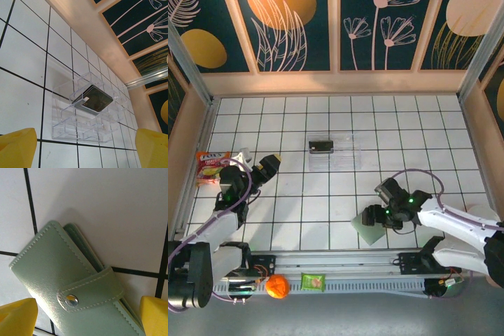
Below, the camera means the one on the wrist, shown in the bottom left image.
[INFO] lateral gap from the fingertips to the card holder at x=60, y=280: Left: 2.0 centimetres.
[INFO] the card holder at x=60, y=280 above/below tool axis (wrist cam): Up: 0.8 centimetres.
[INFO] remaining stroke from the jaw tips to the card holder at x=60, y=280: 1.6 centimetres.
